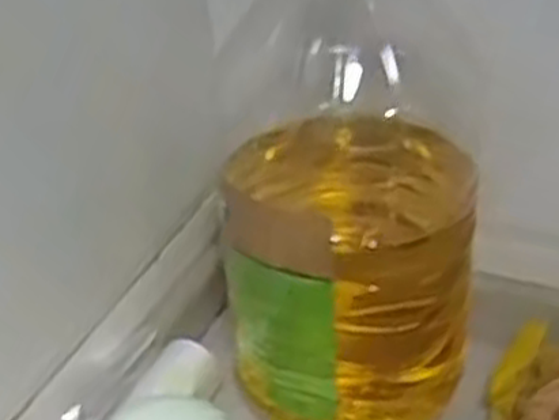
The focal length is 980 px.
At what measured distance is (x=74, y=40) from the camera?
0.66m

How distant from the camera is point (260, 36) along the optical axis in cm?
58.9

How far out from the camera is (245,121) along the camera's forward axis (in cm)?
65.8

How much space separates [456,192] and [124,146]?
0.24 m

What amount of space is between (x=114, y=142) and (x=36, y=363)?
0.701 feet

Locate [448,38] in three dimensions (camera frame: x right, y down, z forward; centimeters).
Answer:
(10.0, -10.0, 58.7)

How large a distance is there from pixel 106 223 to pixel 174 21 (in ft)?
0.56

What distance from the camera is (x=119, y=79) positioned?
665 millimetres

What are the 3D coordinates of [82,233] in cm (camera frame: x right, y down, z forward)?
(-14.8, 1.8, 74.7)

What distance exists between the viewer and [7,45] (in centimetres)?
67.0

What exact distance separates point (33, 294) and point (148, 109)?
195 millimetres

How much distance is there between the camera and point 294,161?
0.59 metres

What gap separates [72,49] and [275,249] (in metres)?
0.20

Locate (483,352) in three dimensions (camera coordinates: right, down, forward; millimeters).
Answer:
(158, 111, 748)

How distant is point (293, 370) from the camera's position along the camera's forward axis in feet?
1.97

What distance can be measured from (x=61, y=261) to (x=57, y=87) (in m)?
0.14

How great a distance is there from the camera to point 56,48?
2.177 feet

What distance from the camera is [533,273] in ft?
2.33
